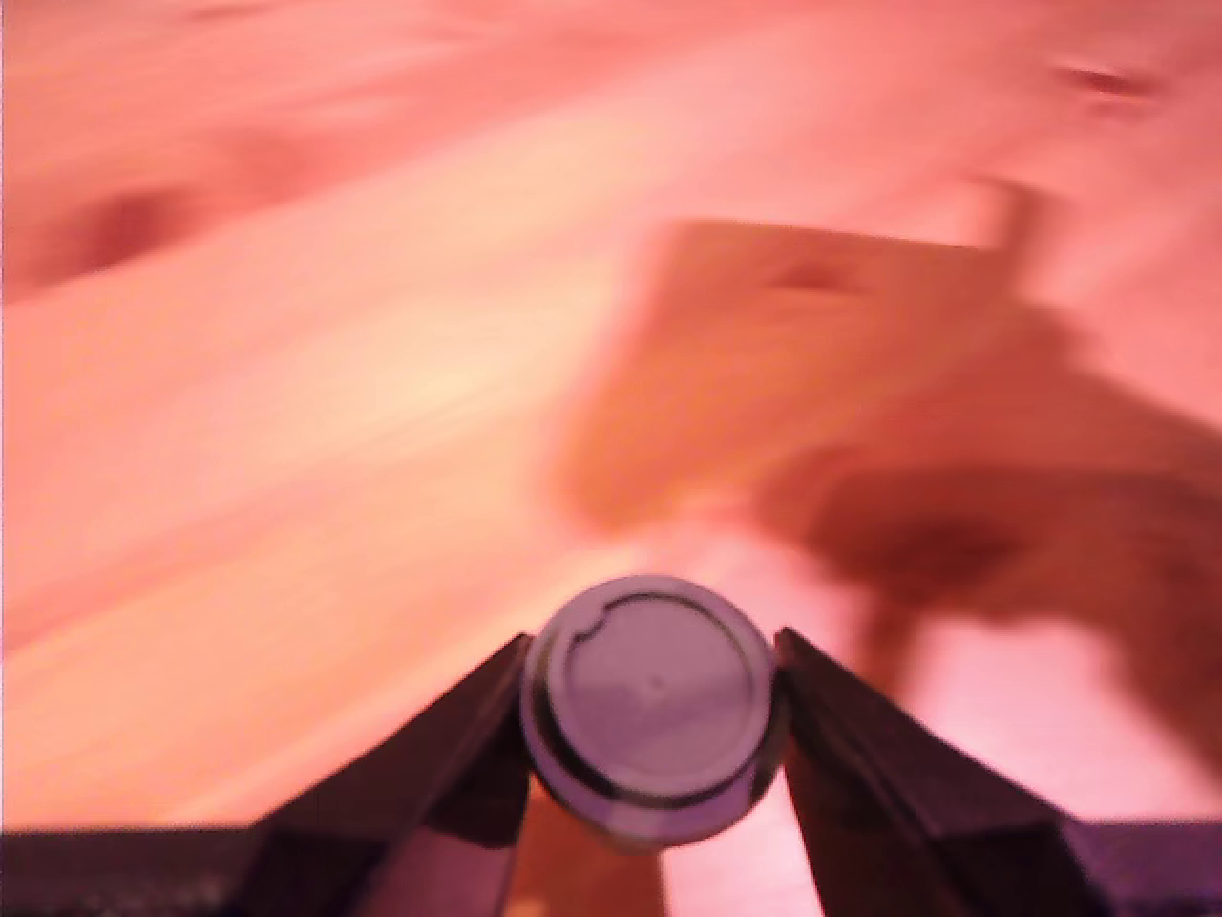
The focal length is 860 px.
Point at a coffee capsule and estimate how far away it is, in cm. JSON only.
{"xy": [650, 709], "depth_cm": 10.8}
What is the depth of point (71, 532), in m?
0.190
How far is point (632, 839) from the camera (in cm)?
10.5
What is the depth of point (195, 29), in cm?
28.3
